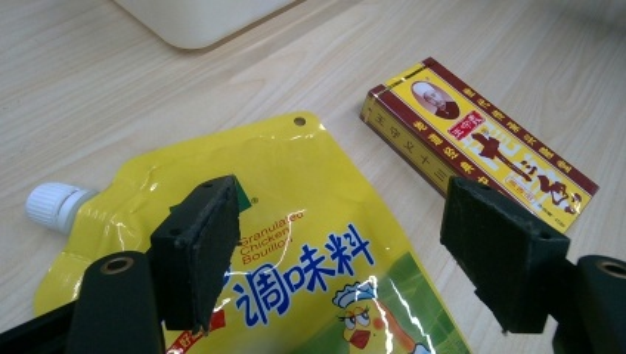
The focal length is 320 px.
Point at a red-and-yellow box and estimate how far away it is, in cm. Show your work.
Pixel: (479, 145)
Edge pixels: (383, 84), (568, 226)
Size in pixels = √((568 - 383)² + (226 - 84)²) = 233 px
Actual size ≈ 11.8 cm
Distance from the camera = focal length · actual size / size in pixels = 320 · 11.8 / 233 = 16.2 cm
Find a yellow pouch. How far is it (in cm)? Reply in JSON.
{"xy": [296, 244], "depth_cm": 13.5}
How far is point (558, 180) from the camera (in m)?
0.166
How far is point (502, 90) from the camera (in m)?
0.236
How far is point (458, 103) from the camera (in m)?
0.188
